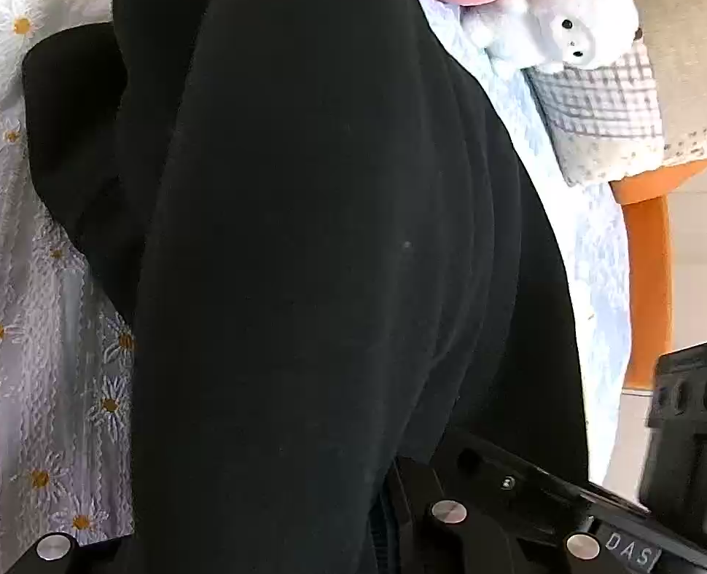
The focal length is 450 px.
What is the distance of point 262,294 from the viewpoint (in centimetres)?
6.9

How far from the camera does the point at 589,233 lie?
713 millimetres

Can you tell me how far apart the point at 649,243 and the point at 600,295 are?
1.158ft

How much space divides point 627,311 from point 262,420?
1051 mm

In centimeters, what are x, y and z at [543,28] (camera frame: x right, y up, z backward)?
(20.6, 27.5, -39.4)

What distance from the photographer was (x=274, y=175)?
70mm

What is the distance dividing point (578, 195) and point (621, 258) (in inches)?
13.37

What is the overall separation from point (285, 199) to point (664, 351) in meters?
1.07

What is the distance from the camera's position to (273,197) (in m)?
0.07

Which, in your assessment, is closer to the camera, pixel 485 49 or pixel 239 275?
pixel 239 275

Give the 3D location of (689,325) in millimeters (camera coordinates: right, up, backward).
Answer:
(1840, -163, -1963)

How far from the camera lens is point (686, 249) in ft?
6.31

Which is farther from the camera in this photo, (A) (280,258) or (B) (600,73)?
(B) (600,73)

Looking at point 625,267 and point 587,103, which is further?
point 625,267

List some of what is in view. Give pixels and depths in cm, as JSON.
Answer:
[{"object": "big black garment", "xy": [306, 268], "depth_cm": 7.1}]

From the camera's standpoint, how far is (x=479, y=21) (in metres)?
0.41

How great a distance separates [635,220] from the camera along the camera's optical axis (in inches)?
37.49

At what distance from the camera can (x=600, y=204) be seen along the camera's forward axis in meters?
0.80
